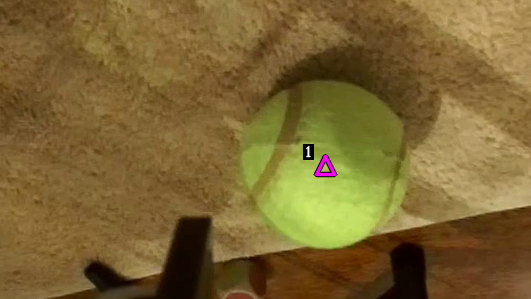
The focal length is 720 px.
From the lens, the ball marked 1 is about 10 inches away.
